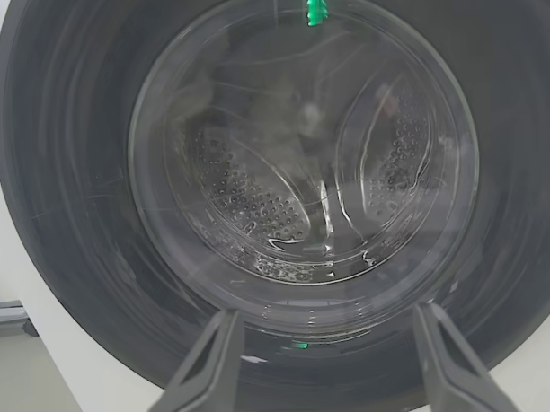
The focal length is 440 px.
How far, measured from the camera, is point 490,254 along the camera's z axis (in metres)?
0.373

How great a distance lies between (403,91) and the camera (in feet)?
1.231

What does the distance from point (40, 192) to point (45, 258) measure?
0.196 feet

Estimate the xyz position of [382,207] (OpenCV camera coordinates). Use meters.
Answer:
(0.106, 0.002, 0.434)

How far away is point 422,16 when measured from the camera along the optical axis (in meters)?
0.327

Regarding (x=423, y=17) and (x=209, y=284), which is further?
(x=209, y=284)

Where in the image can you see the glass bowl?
(306, 139)

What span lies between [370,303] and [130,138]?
0.890ft

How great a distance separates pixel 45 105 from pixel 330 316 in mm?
309

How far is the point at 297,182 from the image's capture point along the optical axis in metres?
0.444

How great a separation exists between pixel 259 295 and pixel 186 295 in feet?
0.249

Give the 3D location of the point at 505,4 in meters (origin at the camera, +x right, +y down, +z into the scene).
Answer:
(0.155, -0.137, 0.303)

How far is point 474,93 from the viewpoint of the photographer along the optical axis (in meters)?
0.340

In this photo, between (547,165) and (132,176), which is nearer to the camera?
(547,165)

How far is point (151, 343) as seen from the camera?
431mm

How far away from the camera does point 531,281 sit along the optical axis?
0.360 meters

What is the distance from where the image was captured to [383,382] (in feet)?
1.334

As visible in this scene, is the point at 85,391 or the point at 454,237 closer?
the point at 454,237
